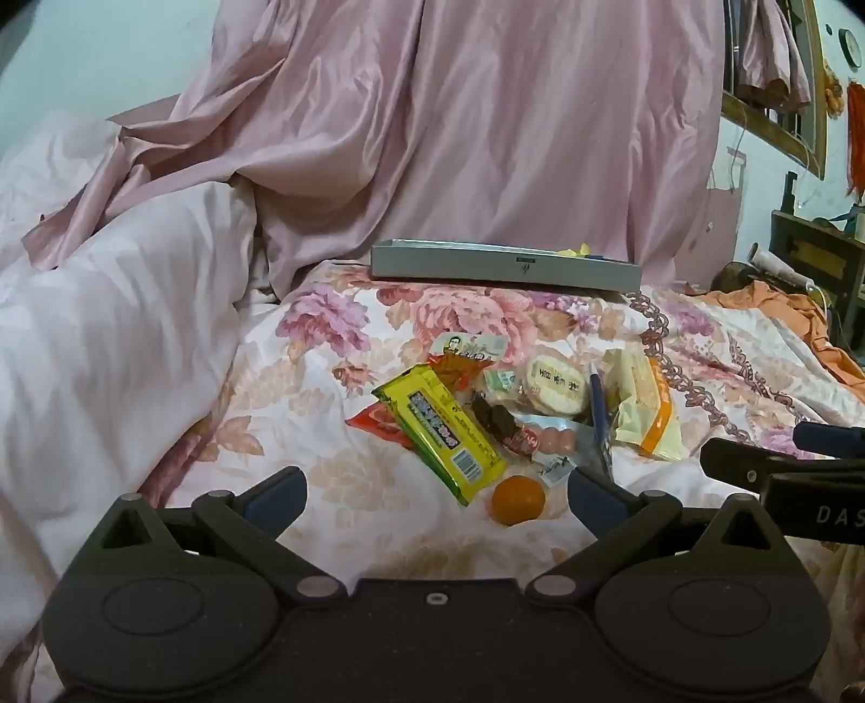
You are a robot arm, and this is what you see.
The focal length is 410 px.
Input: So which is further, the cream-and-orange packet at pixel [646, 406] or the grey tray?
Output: The grey tray
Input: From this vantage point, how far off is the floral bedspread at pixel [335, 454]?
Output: Roughly 30.0 cm
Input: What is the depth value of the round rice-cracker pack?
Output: Roughly 37.1 cm
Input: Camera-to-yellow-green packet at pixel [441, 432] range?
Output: Roughly 29.9 cm
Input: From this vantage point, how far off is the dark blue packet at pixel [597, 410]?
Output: Roughly 32.9 cm
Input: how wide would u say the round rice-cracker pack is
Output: Roughly 7.3 cm
